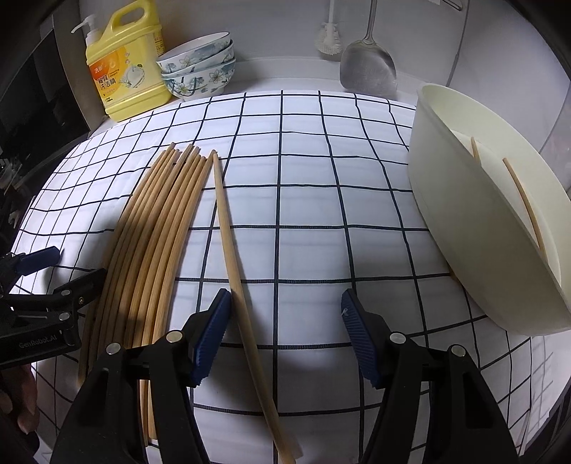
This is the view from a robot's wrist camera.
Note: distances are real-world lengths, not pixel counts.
| range the spot at pixel x=353, y=203 to the spot at pixel x=357, y=306 | 0.09 m |
| the spot at pixel x=353, y=203 z distance from camera | 0.16 m |
| the spot at pixel x=357, y=306 depth | 0.10 m |
| farther from camera (the spot at pixel x=316, y=386 vs the spot at pixel x=403, y=193) | the spot at pixel x=403, y=193 |
| the spot at pixel x=195, y=294 vs the spot at pixel x=116, y=230 farther | the spot at pixel x=116, y=230 |
| the spot at pixel x=276, y=129 camera distance | 0.21 m |
